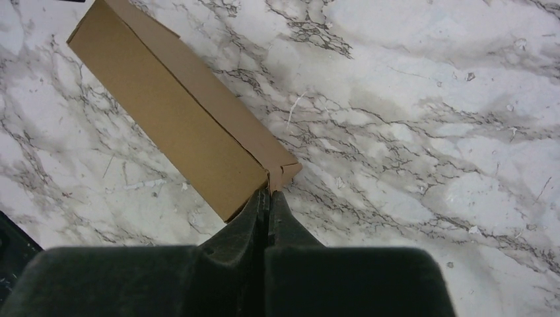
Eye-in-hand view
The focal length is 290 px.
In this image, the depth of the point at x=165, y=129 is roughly 190 mm.
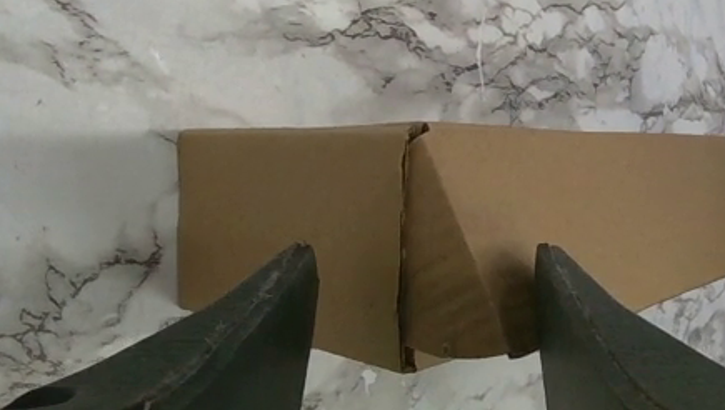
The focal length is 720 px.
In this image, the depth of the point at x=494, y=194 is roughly 157 mm.
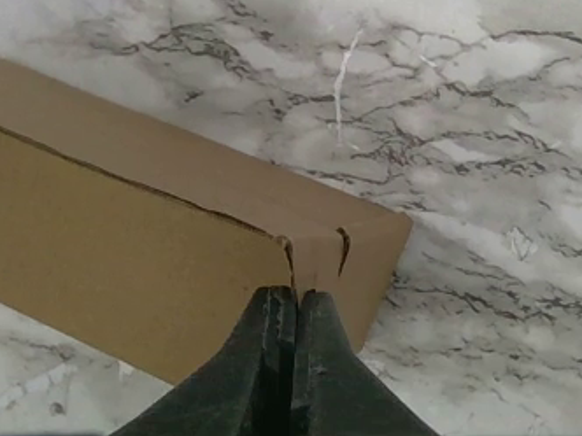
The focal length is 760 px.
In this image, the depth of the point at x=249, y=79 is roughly 281 mm.
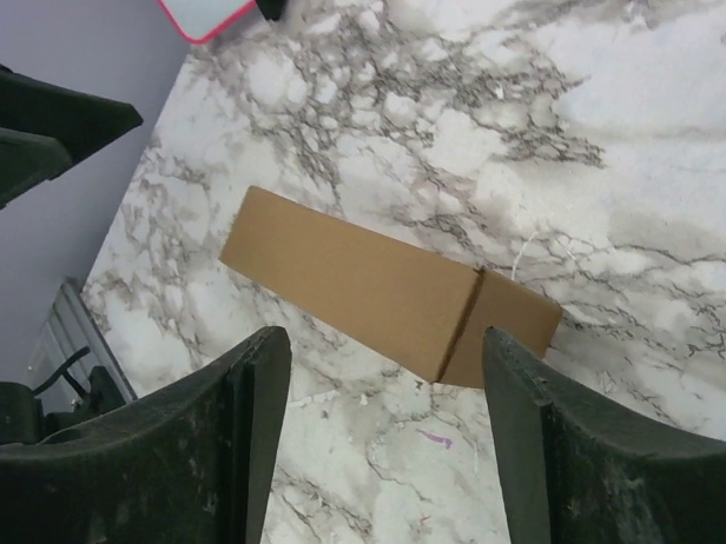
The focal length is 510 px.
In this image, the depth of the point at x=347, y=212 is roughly 396 mm.
